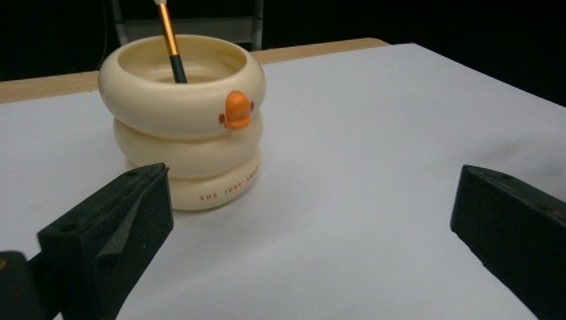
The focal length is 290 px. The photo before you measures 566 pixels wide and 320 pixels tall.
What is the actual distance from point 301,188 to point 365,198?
0.179 ft

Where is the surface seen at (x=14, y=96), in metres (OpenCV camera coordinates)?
(-0.304, -0.072, 0.325)

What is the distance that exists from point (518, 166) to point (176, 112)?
0.347 m

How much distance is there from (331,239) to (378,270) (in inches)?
1.44

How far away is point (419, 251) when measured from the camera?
0.685ft

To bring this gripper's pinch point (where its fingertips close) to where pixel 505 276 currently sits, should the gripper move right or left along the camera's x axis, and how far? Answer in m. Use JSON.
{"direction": "right", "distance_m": 0.046}

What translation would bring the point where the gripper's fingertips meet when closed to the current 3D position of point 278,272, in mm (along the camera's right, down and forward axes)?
(-13, 64, 71)

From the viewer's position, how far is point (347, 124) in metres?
0.331

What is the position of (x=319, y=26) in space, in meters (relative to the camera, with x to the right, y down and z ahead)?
(0.286, -1.070, 2.296)

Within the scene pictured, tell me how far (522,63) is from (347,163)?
1062mm

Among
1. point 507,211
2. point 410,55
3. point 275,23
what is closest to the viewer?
point 507,211

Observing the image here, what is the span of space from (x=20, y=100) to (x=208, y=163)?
0.291 m

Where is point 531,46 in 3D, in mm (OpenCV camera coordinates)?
(802, -370, 930)

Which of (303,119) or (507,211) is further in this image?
(303,119)

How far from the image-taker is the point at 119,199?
0.219ft

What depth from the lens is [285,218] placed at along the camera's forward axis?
21.8 centimetres

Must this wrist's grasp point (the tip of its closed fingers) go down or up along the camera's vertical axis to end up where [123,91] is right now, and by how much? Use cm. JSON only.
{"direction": "up", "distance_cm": 4.5}

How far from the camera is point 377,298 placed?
0.179 m

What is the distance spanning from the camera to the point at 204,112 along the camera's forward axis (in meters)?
0.157

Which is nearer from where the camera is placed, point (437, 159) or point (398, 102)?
point (437, 159)

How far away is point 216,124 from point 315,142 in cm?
15.2

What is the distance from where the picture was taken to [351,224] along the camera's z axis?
22.1 centimetres

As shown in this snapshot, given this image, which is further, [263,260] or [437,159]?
[437,159]

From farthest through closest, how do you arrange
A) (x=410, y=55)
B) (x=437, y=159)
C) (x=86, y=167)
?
1. (x=410, y=55)
2. (x=437, y=159)
3. (x=86, y=167)

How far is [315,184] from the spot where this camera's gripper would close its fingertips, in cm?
13.8

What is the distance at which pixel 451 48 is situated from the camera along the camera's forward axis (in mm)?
1176

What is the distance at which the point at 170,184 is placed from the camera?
0.191 m
